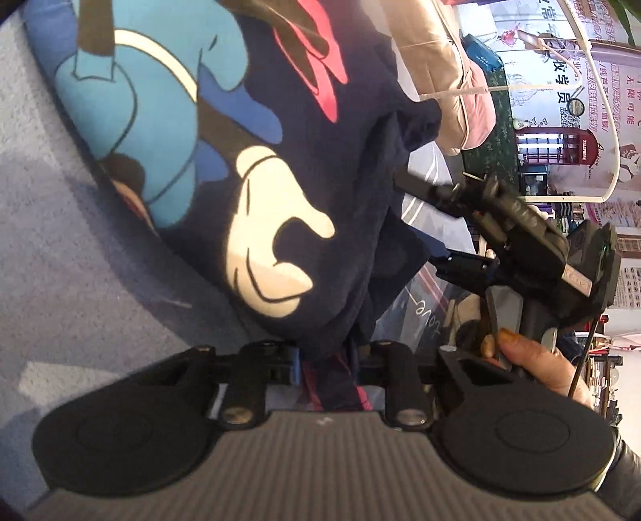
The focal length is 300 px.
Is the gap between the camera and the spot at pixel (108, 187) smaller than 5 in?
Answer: yes
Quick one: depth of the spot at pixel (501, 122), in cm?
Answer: 264.6
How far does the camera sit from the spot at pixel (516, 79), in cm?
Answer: 246.8
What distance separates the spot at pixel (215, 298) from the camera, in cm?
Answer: 11.7
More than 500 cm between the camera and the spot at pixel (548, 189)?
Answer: no
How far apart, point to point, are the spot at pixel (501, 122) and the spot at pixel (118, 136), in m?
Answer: 3.633
